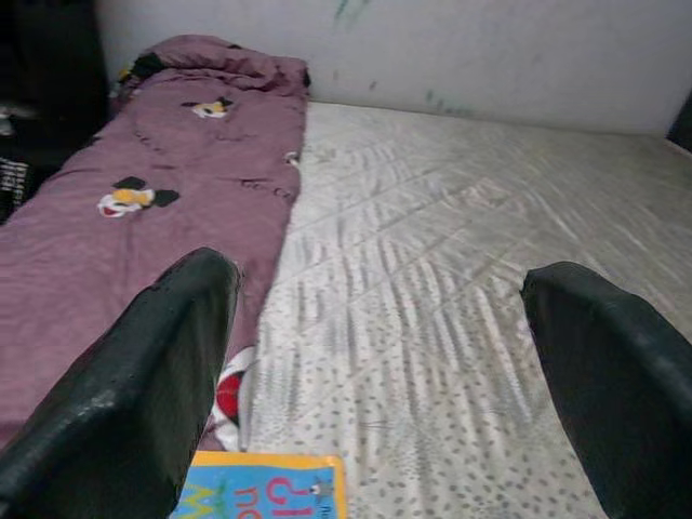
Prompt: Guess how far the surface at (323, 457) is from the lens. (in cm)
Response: Roughly 45cm from the viewpoint.

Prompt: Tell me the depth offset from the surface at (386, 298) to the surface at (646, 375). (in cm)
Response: Depth difference is -61cm.

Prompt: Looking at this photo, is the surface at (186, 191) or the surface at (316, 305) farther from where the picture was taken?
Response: The surface at (186, 191).

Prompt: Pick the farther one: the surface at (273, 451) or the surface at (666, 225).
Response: The surface at (666, 225), it's more distant.

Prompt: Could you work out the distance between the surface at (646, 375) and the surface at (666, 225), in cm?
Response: 117cm

